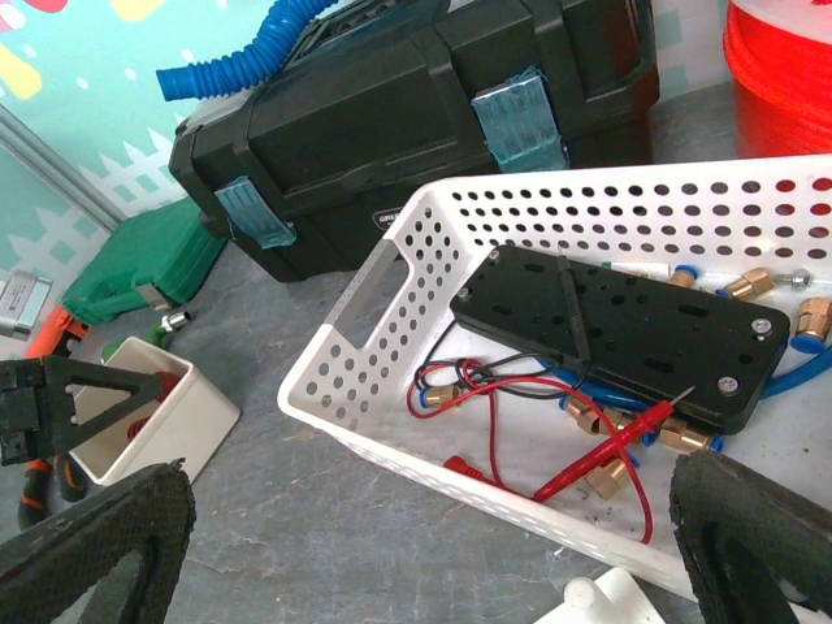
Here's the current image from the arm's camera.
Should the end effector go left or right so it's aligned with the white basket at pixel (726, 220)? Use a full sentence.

Relative to my fingers, the white basket at pixel (726, 220) is on my right.

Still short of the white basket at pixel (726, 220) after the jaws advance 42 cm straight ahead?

No

